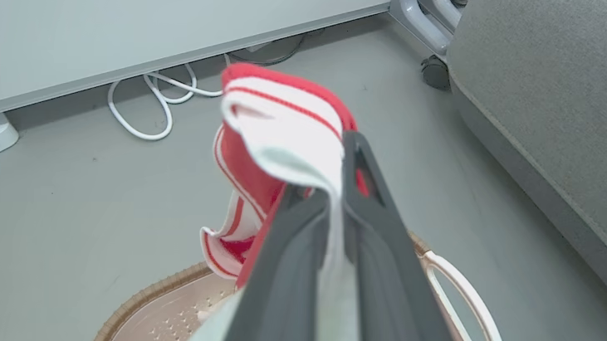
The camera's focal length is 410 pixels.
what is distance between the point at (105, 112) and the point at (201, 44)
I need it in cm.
My estimate is 18.4 centimetres.
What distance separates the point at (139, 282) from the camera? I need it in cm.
The depth is 50.7 centimetres.
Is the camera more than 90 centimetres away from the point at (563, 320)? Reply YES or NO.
NO
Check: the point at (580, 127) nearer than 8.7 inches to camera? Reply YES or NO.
NO
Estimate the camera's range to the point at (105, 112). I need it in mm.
650 millimetres, roughly.
